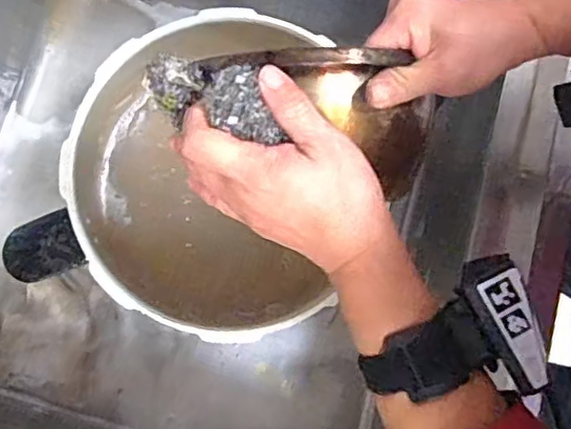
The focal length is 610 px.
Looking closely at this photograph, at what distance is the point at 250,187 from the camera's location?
0.345m

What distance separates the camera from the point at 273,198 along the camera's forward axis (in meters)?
0.345

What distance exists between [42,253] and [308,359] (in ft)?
1.107

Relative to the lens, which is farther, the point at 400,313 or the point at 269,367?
the point at 269,367

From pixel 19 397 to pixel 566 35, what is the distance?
0.658 metres

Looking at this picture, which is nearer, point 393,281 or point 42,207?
point 393,281

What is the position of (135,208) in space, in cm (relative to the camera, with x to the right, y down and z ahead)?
(-17.4, -0.8, 70.1)

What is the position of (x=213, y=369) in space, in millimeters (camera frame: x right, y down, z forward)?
(-87, 181, 739)

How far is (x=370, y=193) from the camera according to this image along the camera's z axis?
345 millimetres

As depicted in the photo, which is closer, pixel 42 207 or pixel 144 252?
pixel 144 252

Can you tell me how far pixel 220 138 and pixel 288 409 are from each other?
48.3 centimetres

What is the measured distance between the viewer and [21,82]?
0.740m

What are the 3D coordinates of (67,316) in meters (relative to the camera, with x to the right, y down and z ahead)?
(-0.254, 0.117, 0.711)

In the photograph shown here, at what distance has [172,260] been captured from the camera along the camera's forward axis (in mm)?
689

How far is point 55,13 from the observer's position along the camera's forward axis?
2.515ft

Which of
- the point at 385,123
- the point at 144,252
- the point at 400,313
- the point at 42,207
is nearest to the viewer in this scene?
the point at 400,313

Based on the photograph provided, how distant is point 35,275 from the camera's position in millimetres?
581

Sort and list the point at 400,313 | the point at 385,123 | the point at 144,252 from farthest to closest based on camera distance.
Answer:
the point at 144,252 → the point at 385,123 → the point at 400,313

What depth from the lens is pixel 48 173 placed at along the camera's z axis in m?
0.751

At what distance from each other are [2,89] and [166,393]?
41.1 centimetres

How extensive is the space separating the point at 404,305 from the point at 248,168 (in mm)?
111

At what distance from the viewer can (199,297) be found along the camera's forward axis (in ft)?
2.218

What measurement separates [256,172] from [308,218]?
0.127 ft
